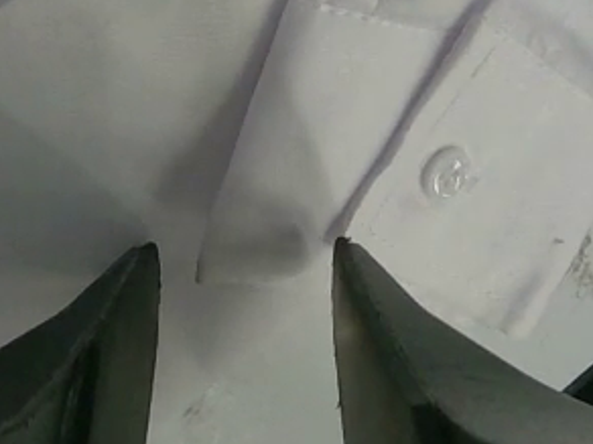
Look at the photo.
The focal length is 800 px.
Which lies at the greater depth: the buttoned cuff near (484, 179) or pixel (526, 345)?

Pixel (526, 345).

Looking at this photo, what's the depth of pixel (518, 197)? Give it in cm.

20.1 centimeters.

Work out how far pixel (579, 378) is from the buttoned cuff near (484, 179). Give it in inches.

6.4 inches.

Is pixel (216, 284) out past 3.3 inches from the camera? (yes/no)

Yes.

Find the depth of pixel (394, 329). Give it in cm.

10.0 centimeters.

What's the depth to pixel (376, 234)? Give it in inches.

7.3 inches.

